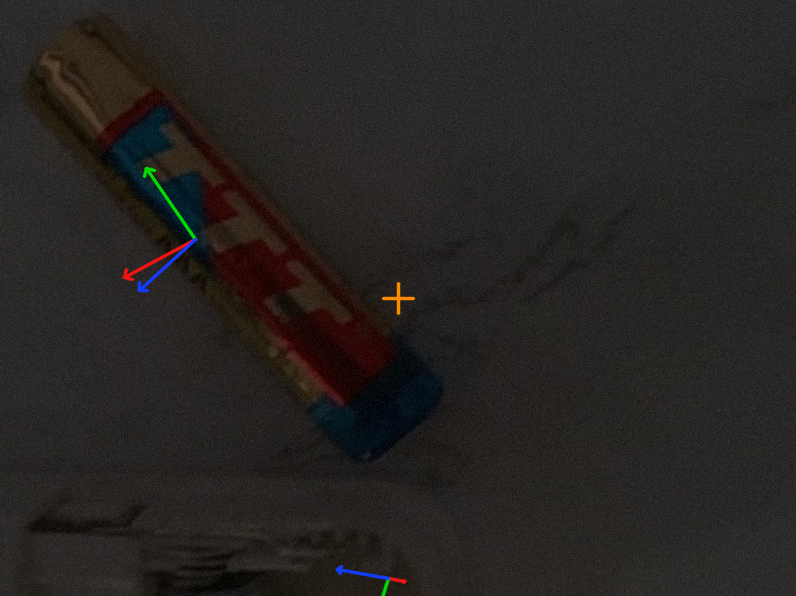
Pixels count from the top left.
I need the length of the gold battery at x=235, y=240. About 4.2 cm, I think.
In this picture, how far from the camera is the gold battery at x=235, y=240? Its depth is about 8.1 cm.
